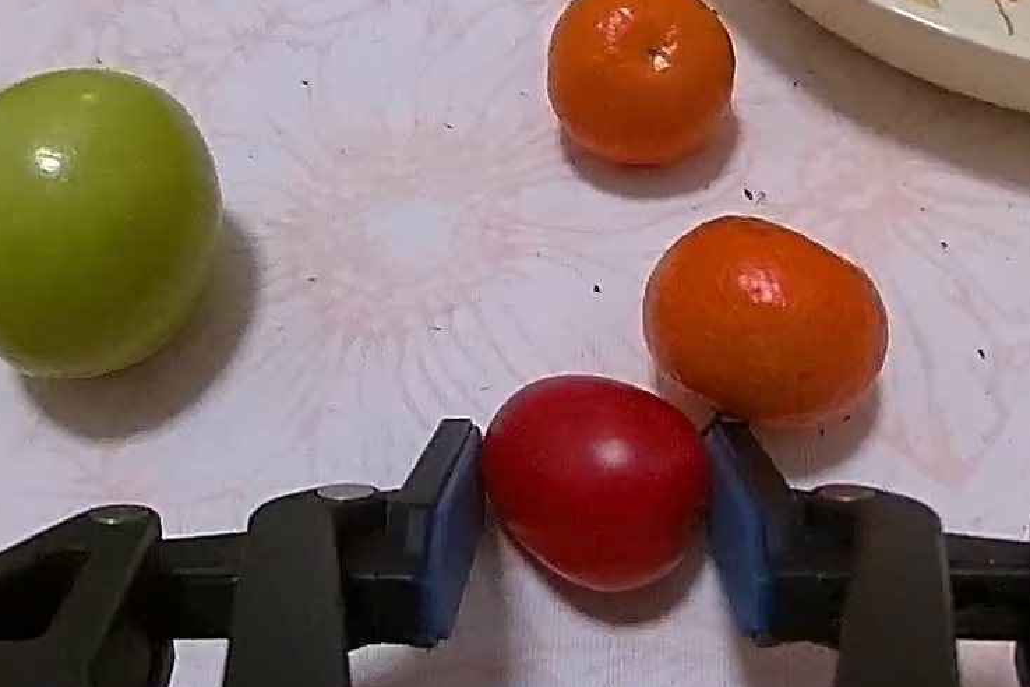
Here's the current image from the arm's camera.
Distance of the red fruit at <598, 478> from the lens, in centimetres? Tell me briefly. 12.8 centimeters or so.
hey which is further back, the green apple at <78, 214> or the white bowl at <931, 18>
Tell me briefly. The white bowl is deeper.
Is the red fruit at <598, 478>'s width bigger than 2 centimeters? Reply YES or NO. YES
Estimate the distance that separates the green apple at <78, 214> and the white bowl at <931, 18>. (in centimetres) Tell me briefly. About 15.6 centimeters.
